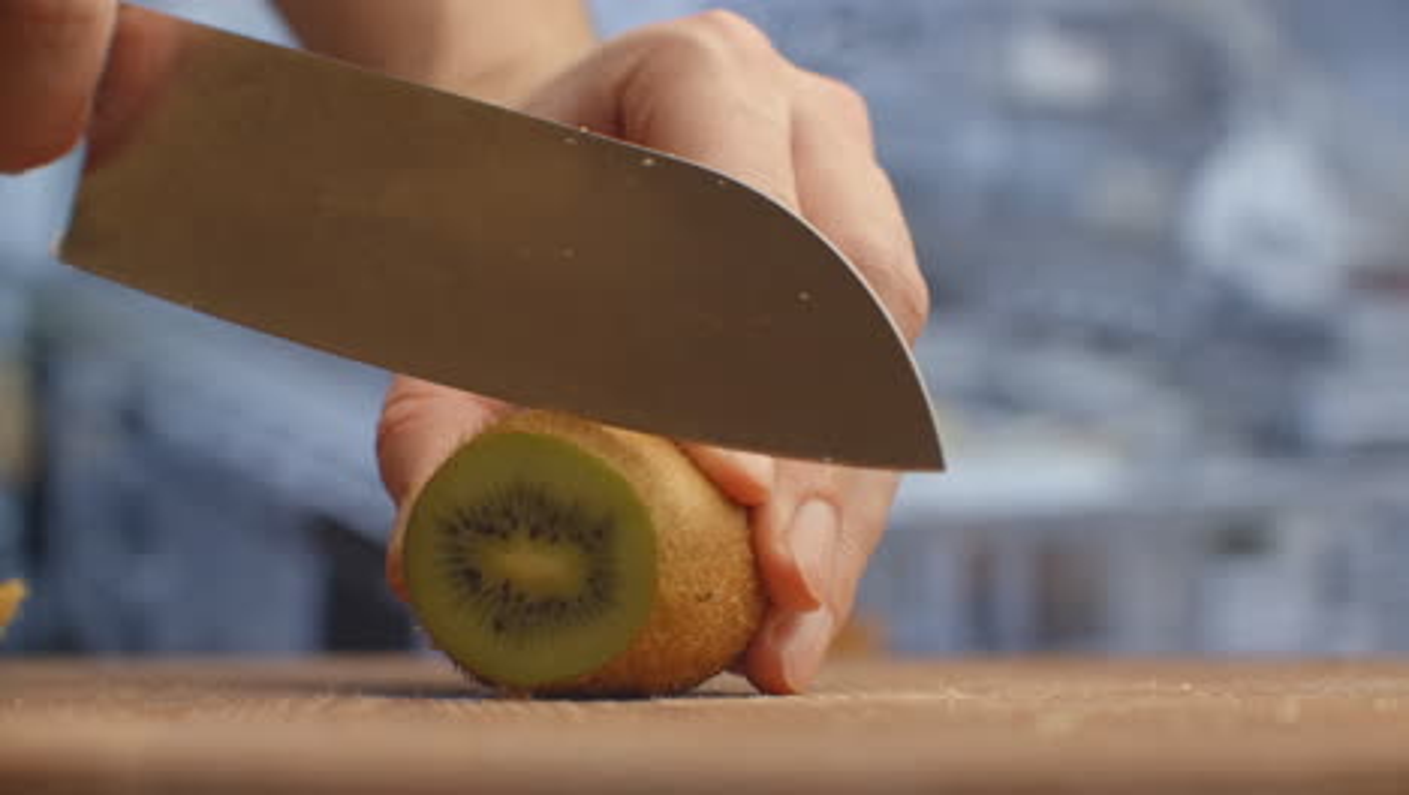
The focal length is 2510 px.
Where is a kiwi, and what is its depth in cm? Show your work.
Pixel: (579, 561)
Edge pixels: (407, 525), (763, 603)
Span in pixels = √((763 − 407)² + (603 − 525)²) = 364 px
Actual span ≈ 6.3 cm
Depth = focal length × actual span ÷ span in pixels = 2510 × 6.3 ÷ 364 = 43.4 cm
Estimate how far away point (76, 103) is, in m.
0.443
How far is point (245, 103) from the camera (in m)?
0.438
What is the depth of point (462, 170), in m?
0.423
